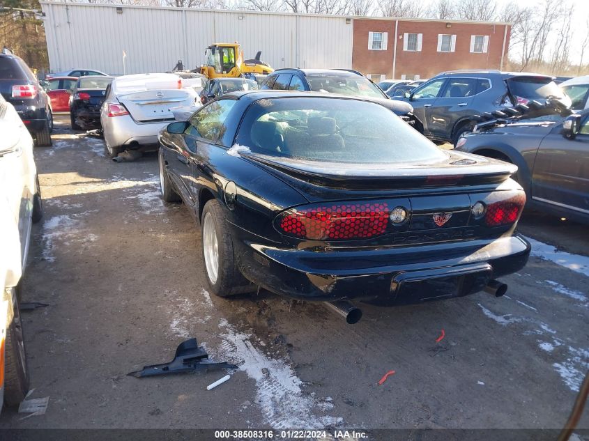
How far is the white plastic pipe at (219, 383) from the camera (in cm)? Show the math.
Opposite edges: (206, 389), (230, 375)
Physical span ~ 15.7 cm
Apparent span = sqrt((230 - 206)**2 + (389 - 375)**2) = 28 px
Focal length ~ 450 px
Depth = focal length * physical span / apparent span = 450 * 15.7 / 28 = 252.3 cm
